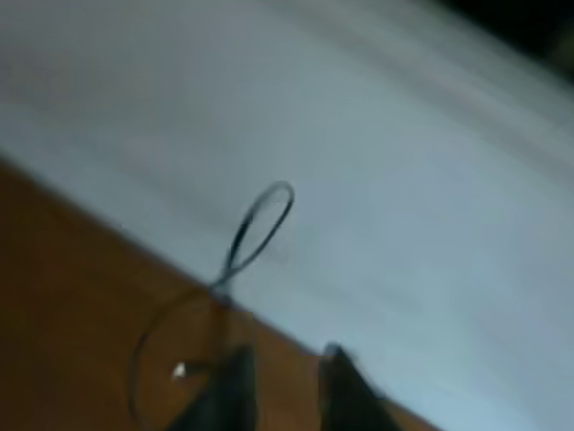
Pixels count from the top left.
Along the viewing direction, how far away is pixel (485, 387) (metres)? About 0.445 m
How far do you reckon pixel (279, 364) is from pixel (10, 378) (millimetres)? About 270 mm
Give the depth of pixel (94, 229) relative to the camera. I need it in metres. About 0.535 m
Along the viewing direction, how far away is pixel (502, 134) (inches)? About 11.0 in
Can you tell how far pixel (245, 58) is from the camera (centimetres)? About 32.4 cm
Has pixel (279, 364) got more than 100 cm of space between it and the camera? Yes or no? No
